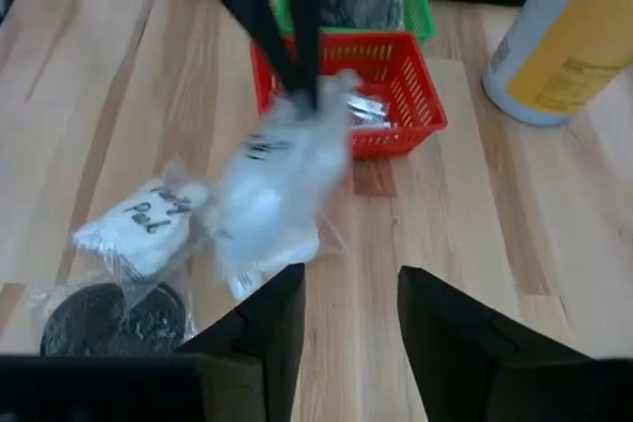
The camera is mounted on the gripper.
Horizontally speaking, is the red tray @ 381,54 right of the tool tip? yes
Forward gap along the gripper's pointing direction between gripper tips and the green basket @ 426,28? 0.314 meters
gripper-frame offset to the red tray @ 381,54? right: 0.053 meters, up: 0.071 meters, forward: 0.303 meters
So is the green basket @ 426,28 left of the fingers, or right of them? right
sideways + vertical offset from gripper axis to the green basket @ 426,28 right: 0.097 meters, up: 0.095 meters
